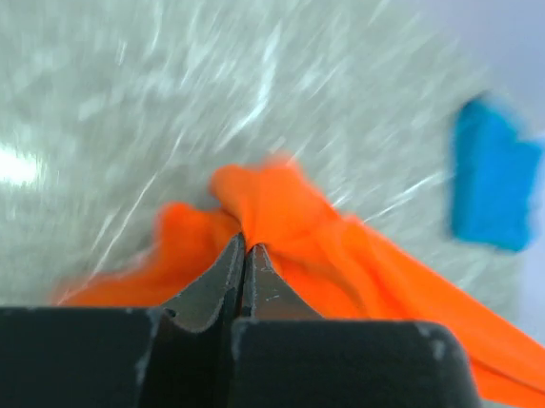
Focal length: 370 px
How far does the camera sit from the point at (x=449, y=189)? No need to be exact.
61 centimetres
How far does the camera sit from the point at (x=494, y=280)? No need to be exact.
68 centimetres
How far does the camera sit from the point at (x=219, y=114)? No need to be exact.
37 centimetres
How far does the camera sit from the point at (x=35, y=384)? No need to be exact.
3 centimetres
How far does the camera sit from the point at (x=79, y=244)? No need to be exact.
30 centimetres
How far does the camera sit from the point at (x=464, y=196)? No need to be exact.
60 centimetres
